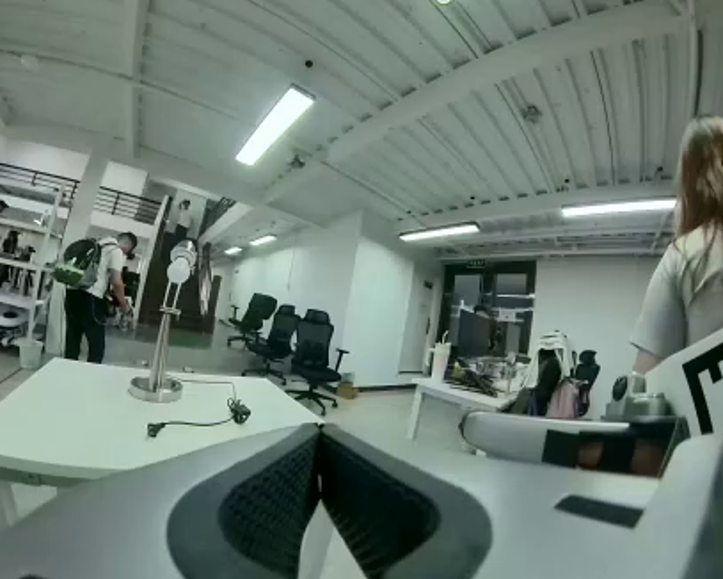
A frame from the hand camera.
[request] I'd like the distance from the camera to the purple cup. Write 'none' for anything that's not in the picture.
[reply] none
[request] Tell me how far into the scene the point at [311, 148] sits, measured from the camera.
[reply] 2.7 m
[request] Please identify which of the desk lamp and the point at [308, 288] is nearest the camera. Write 'none' for anything that's not in the picture.
[reply] the desk lamp
[request] Find the distance between the point at [274, 132] and the point at [82, 228].
[reply] 2.7 m
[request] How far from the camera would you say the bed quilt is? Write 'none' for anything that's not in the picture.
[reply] none
